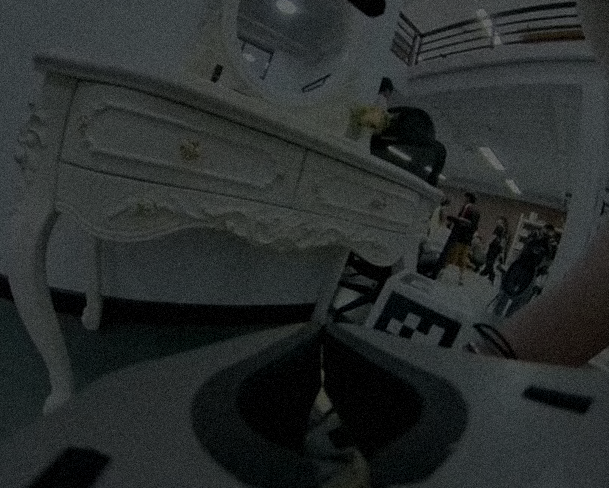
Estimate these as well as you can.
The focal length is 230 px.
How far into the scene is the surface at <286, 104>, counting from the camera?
70cm
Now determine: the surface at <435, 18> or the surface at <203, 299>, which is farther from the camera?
the surface at <435, 18>
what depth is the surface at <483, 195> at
492cm
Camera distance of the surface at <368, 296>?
131cm
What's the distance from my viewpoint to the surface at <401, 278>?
16cm
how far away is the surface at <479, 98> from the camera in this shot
198cm
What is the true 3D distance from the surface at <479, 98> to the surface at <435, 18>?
161cm
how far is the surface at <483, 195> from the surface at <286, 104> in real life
649cm
